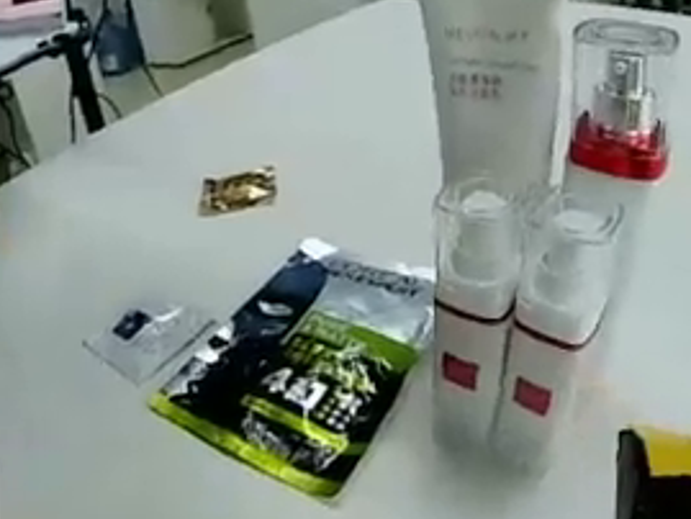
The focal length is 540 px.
1. If you stretched a string from pixel (139, 427) straight to pixel (679, 168), how long would it be?
a) 9.7 inches b) 55.6 inches c) 31.1 inches d) 17.3 inches
d
2. So how far away from us is pixel (299, 8) in this picture?
a) 229.8 inches b) 73.2 inches c) 157.0 inches d) 107.2 inches
d
3. Find the distance between pixel (679, 168) and the camera.
a) 15.5 inches b) 3.6 inches c) 1.8 inches d) 7.5 inches
a
4. What's the depth of pixel (520, 371) in this frame?
a) 13.0 inches b) 7.2 inches c) 23.4 inches
b
5. Estimate how far from the lens pixel (371, 517) is.
a) 8.2 inches b) 45.7 inches c) 14.6 inches d) 25.8 inches
a
6. At what distance from the camera does pixel (617, 276) appear?
a) 7.6 inches b) 4.0 inches
a
7. depth from camera for pixel (139, 427)
a) 40.6 inches b) 10.2 inches c) 20.3 inches
b
